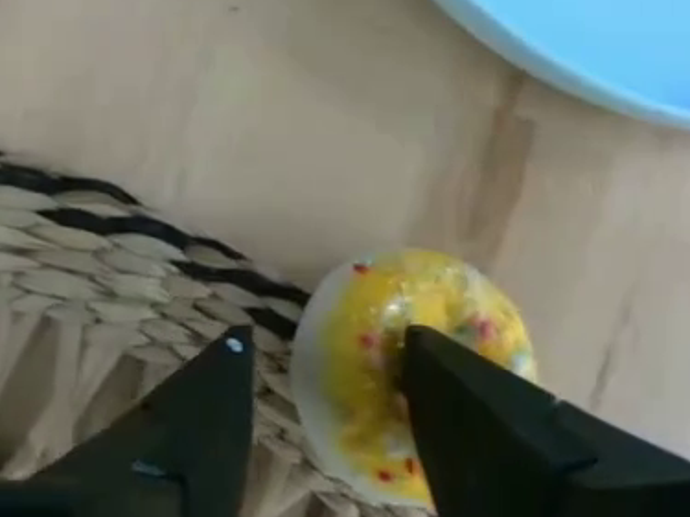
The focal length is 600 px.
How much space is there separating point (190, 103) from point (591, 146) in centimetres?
9.2

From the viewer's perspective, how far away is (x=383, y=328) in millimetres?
108

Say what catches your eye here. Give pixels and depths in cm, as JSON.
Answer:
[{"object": "donut", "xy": [357, 370], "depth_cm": 10.5}]

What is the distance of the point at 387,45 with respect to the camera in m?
0.135

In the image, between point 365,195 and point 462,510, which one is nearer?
point 462,510

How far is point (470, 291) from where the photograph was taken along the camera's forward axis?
4.62 inches

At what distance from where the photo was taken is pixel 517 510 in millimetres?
69

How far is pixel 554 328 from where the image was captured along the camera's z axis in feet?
0.464

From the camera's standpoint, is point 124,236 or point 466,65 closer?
point 124,236

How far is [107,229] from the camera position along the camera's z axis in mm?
114

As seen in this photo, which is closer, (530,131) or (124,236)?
(124,236)

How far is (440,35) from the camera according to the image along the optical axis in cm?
13.8

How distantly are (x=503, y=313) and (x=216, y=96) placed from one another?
73 mm

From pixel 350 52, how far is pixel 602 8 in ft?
0.196

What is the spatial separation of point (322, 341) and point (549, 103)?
0.262 ft

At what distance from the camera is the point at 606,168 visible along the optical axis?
146 mm

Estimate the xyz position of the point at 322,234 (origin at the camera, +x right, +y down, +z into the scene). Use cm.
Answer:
(-0.5, -0.5, 12.9)

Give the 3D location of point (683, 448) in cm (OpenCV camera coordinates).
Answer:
(7.8, 4.4, 14.8)
